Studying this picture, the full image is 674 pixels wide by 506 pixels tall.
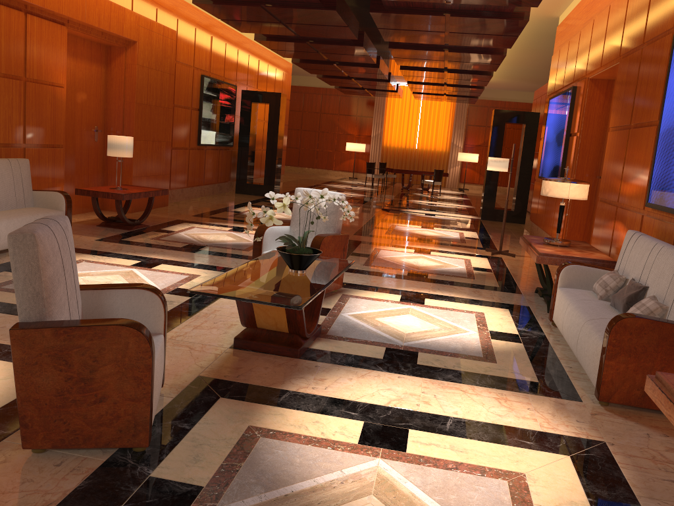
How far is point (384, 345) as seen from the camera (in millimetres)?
4297

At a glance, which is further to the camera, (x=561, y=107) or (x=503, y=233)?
(x=561, y=107)

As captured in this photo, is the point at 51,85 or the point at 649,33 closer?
the point at 649,33

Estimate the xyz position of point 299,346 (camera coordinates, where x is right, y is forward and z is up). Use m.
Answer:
(-0.25, 3.93, -0.79)

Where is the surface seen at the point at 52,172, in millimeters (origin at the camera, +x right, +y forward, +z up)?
(-3789, 7764, 754)

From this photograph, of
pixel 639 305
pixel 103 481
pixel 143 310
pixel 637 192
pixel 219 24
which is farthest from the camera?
pixel 219 24

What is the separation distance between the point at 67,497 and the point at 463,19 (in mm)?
7577

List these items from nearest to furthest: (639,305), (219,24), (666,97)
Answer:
(639,305) → (666,97) → (219,24)

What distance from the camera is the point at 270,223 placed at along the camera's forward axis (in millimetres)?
4167

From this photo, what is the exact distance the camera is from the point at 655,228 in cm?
494

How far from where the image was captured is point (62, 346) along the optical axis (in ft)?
7.96

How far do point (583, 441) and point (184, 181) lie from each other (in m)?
10.0

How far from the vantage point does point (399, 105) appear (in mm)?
24650

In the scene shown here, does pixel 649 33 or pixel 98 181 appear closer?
pixel 649 33

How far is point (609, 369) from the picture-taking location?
3.49 metres

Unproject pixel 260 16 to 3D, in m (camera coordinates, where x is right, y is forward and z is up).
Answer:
(-1.19, 9.09, 3.32)

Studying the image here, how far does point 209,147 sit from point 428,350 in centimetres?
968

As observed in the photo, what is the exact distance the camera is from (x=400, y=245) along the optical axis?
28.9 feet

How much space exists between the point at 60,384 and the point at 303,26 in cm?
818

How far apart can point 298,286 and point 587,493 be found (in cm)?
199

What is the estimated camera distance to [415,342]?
443 cm

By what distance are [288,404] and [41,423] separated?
48.6 inches

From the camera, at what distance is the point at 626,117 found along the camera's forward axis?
20.0 ft
